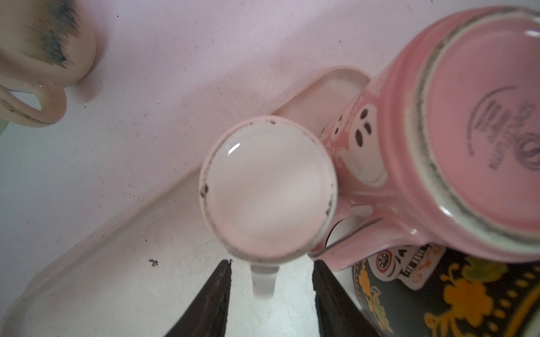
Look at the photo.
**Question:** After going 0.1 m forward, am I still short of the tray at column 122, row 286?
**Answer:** No.

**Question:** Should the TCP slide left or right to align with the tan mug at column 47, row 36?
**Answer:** Left.

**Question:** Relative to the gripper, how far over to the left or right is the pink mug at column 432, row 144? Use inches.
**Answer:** 2.1 in right.

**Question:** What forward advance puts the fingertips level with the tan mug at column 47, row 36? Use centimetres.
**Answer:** Roughly 10.0 cm.

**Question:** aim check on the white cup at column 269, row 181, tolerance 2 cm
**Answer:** No.

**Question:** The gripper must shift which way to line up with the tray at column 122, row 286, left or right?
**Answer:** Left.

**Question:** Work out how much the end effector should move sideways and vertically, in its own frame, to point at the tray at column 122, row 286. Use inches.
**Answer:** 5.1 in left, then 3.0 in down.

